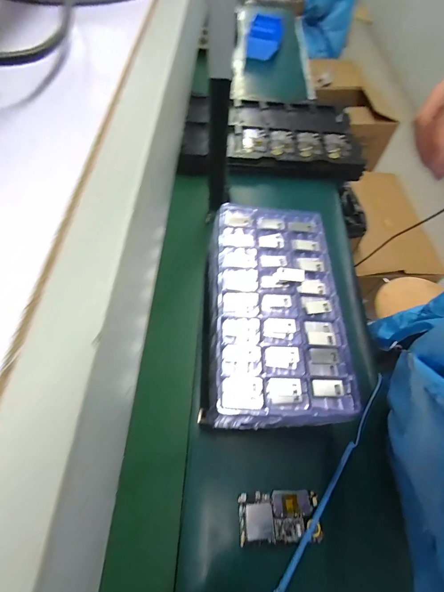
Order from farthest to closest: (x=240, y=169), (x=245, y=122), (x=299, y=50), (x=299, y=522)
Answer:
(x=299, y=50) > (x=245, y=122) > (x=240, y=169) > (x=299, y=522)

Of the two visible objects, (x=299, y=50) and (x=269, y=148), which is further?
(x=299, y=50)

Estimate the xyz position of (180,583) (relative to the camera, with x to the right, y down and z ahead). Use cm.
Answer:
(-6.1, 42.0, 41.2)

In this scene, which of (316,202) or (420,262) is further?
(420,262)

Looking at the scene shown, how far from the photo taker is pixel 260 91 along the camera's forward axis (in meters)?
1.350

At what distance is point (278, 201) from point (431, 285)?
0.667 meters

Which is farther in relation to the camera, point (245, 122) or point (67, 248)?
point (245, 122)

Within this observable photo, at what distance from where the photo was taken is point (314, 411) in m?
0.394

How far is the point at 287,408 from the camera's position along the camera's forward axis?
39.3cm

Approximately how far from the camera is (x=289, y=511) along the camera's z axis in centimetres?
44.2

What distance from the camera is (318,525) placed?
1.435ft

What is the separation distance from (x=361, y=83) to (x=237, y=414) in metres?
2.813

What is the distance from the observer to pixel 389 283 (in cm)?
100.9

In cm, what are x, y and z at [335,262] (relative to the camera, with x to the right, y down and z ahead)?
(27.1, -7.9, 67.3)

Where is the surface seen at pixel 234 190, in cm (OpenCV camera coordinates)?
(3.5, -30.3, 80.9)

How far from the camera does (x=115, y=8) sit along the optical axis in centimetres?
21.4

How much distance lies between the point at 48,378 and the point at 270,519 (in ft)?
1.590

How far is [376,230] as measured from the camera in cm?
120.2

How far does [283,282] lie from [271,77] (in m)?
1.290

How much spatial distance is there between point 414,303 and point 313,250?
64.4 centimetres

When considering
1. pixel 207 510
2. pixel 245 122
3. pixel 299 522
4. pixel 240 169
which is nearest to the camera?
pixel 299 522

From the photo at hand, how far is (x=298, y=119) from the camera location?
3.114 ft

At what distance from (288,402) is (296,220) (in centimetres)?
36.0
